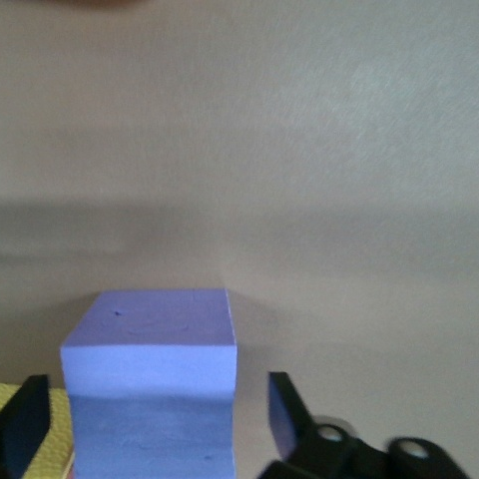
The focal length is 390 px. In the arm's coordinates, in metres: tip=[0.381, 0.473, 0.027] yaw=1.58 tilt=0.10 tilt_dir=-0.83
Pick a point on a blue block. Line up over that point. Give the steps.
Blue block: pixel (148, 358)
Going straight down, the gripper lands at: (159, 381)
Offset right in the image ≈ 0.001 m
Offset up in the image ≈ 0.028 m
Image right, in the arm's axes = (cos(yaw), sin(yaw)) = (cos(1.58), sin(1.58)) = (-0.009, 1.000)
Image up, in the arm's axes = (-sin(yaw), cos(yaw)) = (-1.000, -0.009)
Move = offset right × image right + offset up × image up = 0.001 × (-0.009, 1.000) + 0.028 × (-1.000, -0.009) = (-0.028, 0.001) m
Target = tip + move = (0.381, 0.473) + (-0.028, 0.001) = (0.353, 0.474) m
Distance to move = √((-0.028)² + 0.001²) = 0.028 m
Already lined up (within 0.02 m)? 0.028 ≥ 0.02, so no
